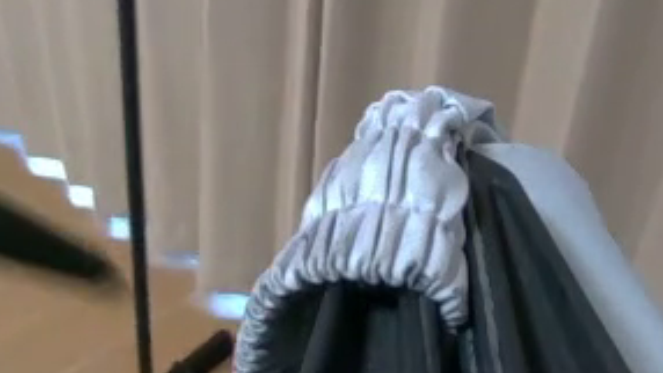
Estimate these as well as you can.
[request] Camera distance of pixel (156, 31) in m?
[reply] 1.17 metres
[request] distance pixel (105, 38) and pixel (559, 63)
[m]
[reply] 0.73 metres
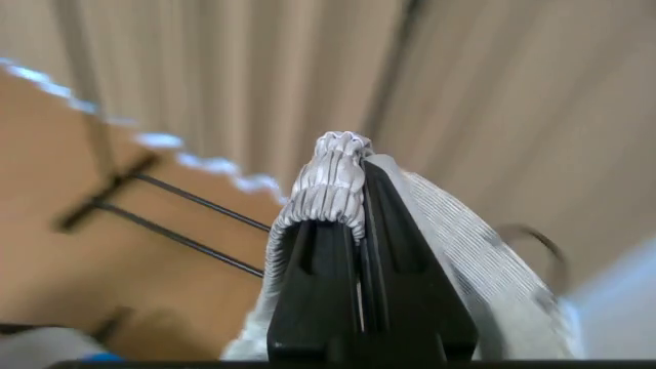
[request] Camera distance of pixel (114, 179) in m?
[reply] 1.03 metres
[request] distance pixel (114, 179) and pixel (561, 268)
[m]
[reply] 1.38 metres
